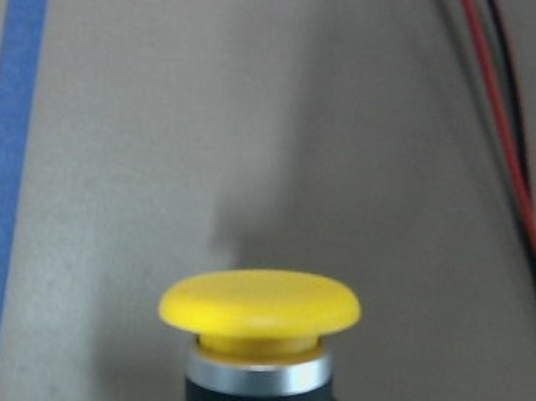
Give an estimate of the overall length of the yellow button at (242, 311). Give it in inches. 1.6 in.
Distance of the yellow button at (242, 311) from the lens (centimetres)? 13.1 cm.
